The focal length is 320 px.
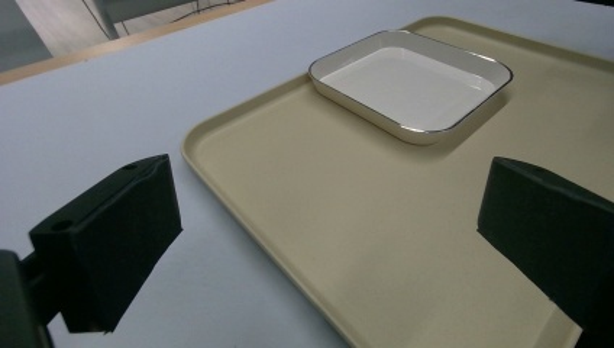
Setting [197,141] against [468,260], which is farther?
[197,141]

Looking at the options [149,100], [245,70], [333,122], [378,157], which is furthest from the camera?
[245,70]

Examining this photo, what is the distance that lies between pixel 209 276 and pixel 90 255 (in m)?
0.132

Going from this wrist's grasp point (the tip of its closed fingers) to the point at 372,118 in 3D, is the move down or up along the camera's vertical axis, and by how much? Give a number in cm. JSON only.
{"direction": "up", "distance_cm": 5.0}

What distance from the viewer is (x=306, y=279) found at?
0.580ft

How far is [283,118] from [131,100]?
163 mm

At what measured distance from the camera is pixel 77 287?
0.059 m

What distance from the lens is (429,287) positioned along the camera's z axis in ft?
0.561

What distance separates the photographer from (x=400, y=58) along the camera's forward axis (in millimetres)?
349

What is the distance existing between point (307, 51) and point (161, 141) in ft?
0.668

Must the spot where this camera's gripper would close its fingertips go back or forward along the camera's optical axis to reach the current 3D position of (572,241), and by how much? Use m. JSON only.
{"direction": "back", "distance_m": 0.047}

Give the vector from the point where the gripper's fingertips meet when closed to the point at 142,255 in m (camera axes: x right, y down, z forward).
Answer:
(-0.049, 0.017, -0.037)

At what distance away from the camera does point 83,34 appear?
176.4 cm

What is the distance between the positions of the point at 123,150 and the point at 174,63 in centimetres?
15.5

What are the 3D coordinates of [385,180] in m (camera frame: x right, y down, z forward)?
(0.057, 0.004, 0.227)

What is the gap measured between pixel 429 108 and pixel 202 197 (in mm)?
211

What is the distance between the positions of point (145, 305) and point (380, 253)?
0.135 meters

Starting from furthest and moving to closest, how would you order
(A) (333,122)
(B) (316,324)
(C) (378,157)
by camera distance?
(A) (333,122) → (C) (378,157) → (B) (316,324)

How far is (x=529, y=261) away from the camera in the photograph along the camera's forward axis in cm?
7.5

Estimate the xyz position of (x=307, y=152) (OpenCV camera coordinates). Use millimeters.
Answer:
(0, -17, 250)

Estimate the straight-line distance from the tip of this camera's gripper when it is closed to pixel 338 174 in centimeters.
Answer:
12.2

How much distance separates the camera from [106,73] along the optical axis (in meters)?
0.359

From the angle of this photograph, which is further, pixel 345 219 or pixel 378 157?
pixel 378 157

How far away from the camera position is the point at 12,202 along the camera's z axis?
226mm

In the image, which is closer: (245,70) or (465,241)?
(465,241)

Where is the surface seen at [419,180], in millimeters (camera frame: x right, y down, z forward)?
(81, 4, 226)

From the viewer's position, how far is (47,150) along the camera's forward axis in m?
0.267
